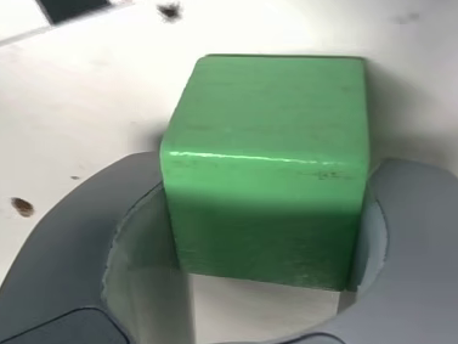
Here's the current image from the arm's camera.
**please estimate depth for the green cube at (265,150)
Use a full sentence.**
The green cube at (265,150) lies at roughly 91 mm from the camera.

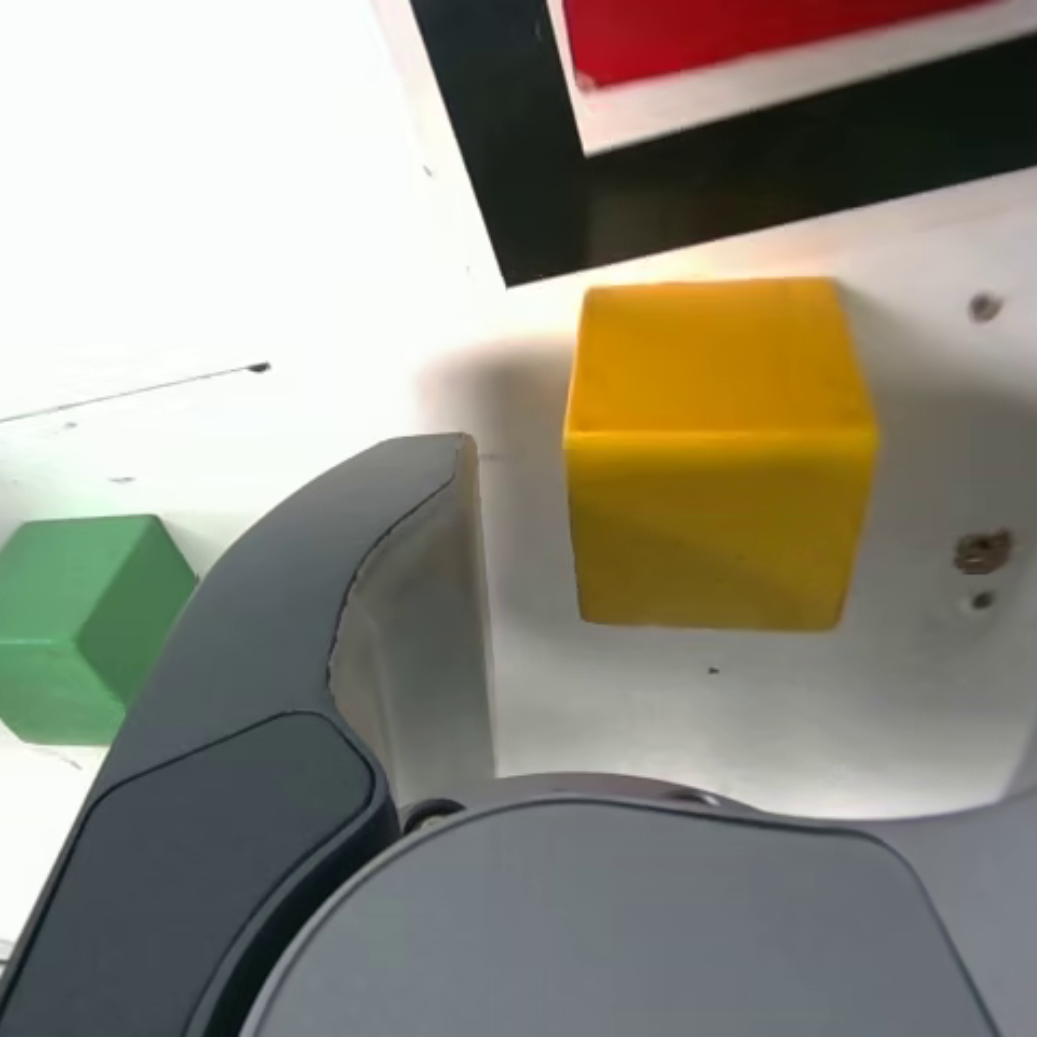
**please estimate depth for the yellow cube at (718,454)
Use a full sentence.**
The yellow cube at (718,454) lies at roughly 108 mm from the camera.

